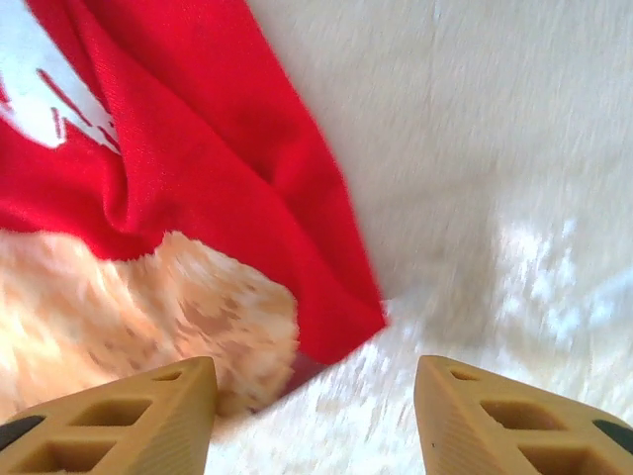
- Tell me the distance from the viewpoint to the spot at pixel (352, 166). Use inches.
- approximately 3.6 in
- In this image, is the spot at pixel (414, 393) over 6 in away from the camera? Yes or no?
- no
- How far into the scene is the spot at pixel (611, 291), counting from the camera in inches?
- approximately 3.6 in
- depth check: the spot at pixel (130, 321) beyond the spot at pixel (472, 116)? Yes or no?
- yes
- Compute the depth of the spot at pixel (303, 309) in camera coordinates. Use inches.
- approximately 4.1 in
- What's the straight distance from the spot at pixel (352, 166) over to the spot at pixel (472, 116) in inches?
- approximately 1.1 in
